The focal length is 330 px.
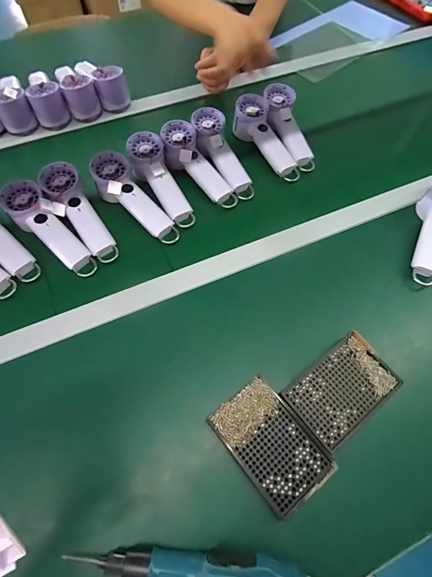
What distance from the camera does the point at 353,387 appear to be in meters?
0.43

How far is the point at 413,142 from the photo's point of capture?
1199mm

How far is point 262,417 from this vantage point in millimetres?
404

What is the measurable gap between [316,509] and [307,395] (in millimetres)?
421

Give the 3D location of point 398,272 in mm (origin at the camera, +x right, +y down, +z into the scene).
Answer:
(294, -25, 524)

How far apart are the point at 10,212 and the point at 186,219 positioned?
28.2 cm

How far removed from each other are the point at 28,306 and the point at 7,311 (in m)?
0.03

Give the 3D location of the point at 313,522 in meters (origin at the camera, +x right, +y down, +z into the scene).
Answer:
(0.199, 0.477, 0.664)

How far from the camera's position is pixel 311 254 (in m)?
0.55

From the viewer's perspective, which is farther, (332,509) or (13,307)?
(332,509)

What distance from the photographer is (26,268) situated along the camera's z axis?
50.9 cm

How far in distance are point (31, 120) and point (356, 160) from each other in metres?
0.68

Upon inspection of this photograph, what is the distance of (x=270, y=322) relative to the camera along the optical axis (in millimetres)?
567

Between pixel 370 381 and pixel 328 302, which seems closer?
pixel 370 381

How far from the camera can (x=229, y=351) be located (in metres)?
0.55

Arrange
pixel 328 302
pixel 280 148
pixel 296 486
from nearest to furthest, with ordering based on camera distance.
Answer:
pixel 296 486 → pixel 328 302 → pixel 280 148

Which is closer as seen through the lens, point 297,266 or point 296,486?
point 296,486

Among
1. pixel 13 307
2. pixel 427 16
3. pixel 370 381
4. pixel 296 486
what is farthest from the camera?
pixel 427 16

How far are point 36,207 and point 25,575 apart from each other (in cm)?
47.5

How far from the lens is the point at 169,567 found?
327 millimetres

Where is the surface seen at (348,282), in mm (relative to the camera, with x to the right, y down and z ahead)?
(226, -10, 554)

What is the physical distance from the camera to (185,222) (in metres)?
0.56

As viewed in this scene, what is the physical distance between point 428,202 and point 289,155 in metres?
0.25
